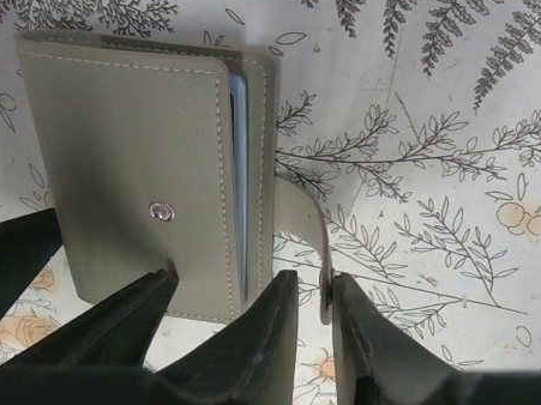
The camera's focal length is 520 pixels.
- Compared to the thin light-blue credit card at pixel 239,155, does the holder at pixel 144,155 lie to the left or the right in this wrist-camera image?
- left
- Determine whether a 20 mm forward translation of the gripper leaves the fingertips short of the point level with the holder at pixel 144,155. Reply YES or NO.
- YES
